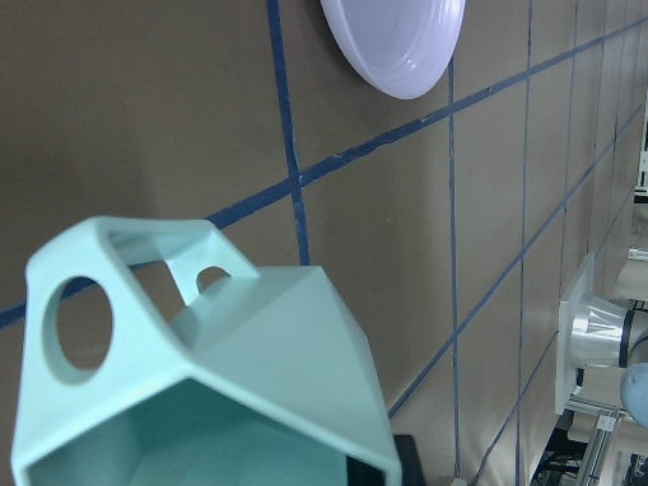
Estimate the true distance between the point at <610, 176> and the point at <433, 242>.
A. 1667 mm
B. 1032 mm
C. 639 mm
B

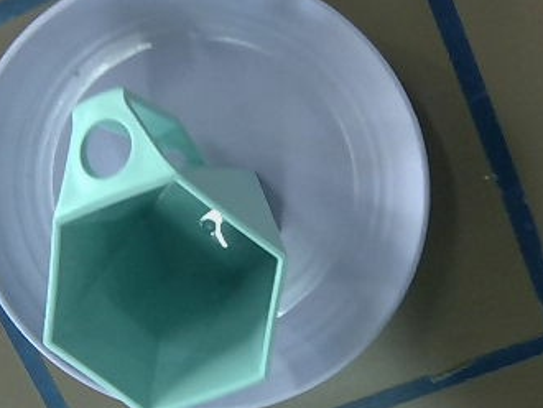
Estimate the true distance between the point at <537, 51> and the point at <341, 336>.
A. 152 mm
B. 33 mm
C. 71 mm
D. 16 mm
A

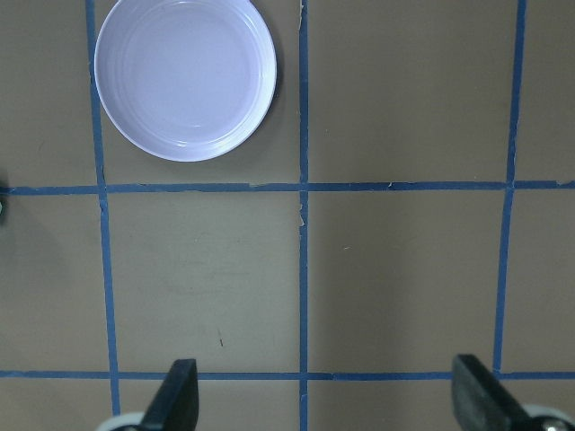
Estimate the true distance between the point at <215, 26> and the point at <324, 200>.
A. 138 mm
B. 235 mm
B

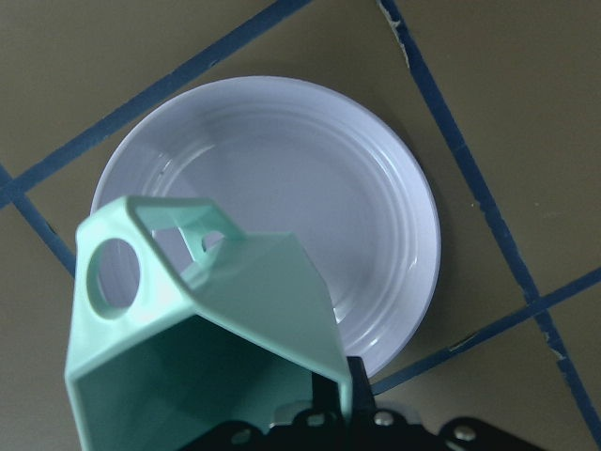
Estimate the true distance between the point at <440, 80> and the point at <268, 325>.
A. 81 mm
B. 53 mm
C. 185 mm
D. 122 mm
C

